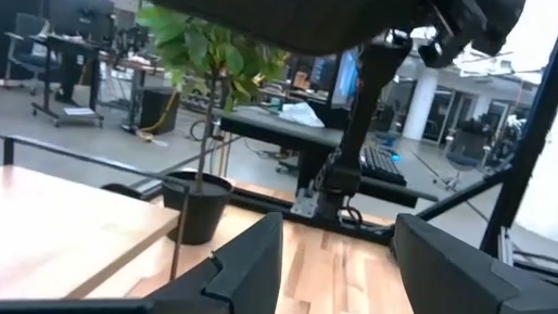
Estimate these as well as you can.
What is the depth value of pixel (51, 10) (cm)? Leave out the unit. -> 372.9
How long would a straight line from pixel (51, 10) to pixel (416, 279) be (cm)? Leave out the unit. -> 456.0
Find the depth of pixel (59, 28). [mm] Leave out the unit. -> 3773
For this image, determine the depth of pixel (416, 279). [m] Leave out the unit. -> 0.087
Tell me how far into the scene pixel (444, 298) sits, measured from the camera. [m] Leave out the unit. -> 0.073
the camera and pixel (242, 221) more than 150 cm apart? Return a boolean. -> false
